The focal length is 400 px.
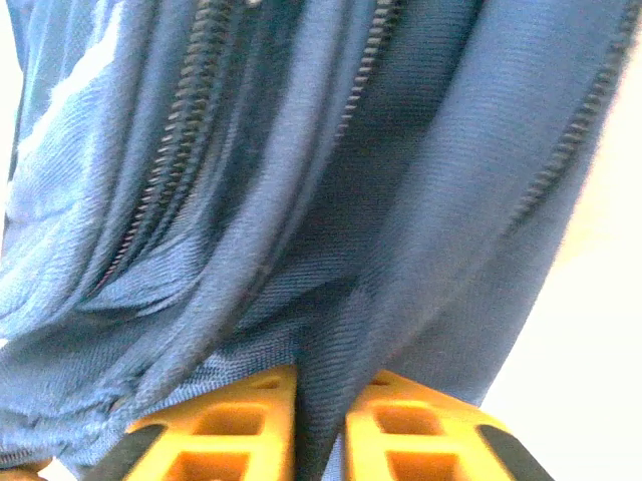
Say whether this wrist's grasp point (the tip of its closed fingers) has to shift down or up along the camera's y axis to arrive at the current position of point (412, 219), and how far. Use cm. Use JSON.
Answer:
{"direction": "up", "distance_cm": 3.8}

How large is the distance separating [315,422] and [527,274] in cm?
7.0

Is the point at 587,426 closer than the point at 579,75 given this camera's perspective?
No

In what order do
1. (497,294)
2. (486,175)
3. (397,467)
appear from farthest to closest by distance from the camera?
(497,294), (486,175), (397,467)

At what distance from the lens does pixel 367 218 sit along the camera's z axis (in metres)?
0.10

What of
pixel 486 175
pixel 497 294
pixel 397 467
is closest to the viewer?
pixel 397 467

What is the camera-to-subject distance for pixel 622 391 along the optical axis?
0.377ft

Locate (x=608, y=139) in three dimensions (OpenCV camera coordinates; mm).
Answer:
(84, -29, 114)

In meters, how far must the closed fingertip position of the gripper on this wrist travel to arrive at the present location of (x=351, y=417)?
0.03

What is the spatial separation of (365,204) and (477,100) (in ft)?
0.12

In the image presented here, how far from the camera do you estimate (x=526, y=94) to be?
7.8 cm

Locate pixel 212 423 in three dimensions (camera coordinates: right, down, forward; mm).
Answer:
(-19, 33, 71)

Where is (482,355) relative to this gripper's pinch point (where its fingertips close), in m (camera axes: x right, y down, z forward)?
(0.047, 0.000, 0.020)

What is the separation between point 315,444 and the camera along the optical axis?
2.83 inches

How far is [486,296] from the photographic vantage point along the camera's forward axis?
107mm

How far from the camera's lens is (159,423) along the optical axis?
65 mm

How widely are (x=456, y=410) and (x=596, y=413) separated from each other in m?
0.08

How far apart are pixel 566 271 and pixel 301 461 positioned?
0.325ft

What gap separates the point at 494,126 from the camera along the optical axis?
0.255 feet

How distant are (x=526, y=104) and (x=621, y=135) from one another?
0.06m

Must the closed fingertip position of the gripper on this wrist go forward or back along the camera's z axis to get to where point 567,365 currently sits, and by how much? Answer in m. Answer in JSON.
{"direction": "forward", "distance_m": 0.029}

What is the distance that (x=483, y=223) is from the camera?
0.08m

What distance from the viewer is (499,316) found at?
11.0 cm

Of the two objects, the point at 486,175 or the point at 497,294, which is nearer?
the point at 486,175

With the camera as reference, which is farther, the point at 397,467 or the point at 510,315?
the point at 510,315

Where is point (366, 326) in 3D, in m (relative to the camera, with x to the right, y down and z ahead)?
(0.009, 0.017, 0.076)

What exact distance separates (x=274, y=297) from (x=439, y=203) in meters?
0.05
